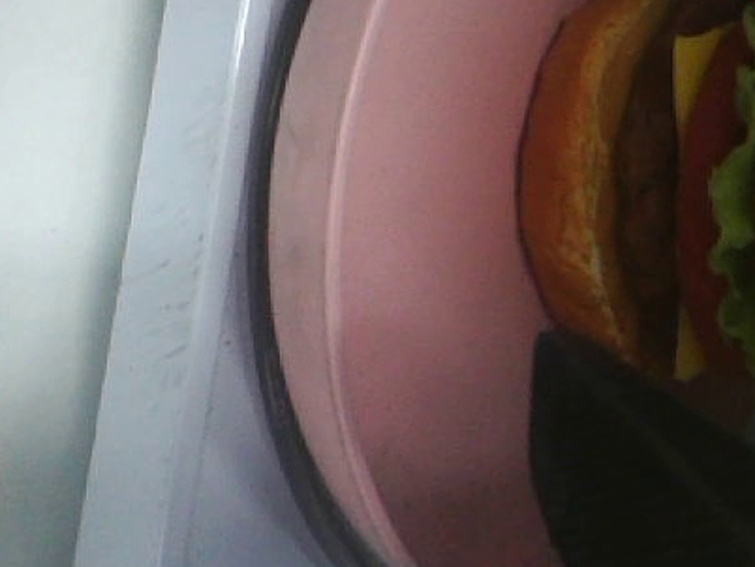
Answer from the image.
(1) Is the pink plate at (400,199) located at the right of the gripper, in this picture? (Y/N)
Solution: Y
(2) depth of the pink plate at (400,199)
Use a full sentence.
Solution: The depth of the pink plate at (400,199) is 9.1 inches.
(3) Measured only along the gripper's pointing direction, how far away from the fingertips is the burger at (652,190)? Use a full sentence.
Solution: To be level with the burger at (652,190), the gripper must still advance 4.4 inches.
(4) Sideways move to line up with the burger at (652,190), please. Use a full sentence.
Solution: Measured left/right from the fingertips, the burger at (652,190) sits 4.0 inches right.
